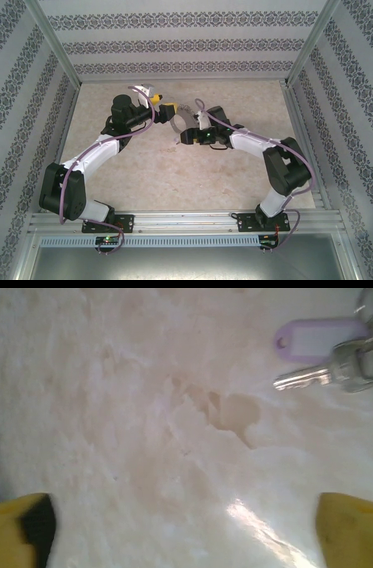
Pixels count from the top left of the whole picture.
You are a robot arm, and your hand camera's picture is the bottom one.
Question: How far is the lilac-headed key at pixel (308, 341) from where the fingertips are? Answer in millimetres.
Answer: 117

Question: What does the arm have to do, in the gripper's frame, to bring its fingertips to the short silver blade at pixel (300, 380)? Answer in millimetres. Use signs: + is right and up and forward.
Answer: [61, 0, 87]

